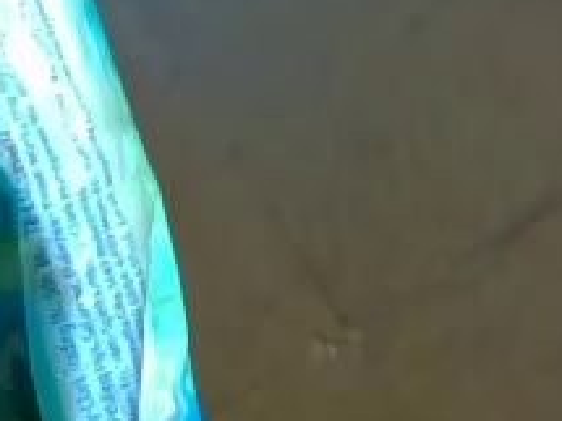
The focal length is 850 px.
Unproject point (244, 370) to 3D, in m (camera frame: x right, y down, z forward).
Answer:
(-0.013, 0.051, 0.278)

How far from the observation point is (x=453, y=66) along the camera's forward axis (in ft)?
0.77

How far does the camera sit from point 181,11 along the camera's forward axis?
221mm

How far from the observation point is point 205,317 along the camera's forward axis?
26.7cm

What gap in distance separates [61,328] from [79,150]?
1.7cm

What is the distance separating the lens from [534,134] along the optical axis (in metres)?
0.24

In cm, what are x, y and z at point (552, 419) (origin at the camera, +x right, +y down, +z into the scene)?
(8.4, 6.6, 29.2)

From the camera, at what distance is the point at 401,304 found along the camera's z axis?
0.880 feet

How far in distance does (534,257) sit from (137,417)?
7.71 inches

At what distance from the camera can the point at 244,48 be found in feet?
0.74

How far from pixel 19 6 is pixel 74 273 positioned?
0.084 feet

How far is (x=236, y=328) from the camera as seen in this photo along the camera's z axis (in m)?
0.27

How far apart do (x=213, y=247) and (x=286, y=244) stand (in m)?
0.02

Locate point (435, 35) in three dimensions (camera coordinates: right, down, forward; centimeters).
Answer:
(3.8, -4.5, 22.9)

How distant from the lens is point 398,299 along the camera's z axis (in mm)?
268

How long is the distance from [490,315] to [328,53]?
97mm

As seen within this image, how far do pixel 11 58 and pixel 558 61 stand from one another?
18.8 cm

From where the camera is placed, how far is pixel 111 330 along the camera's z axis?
3.28 inches
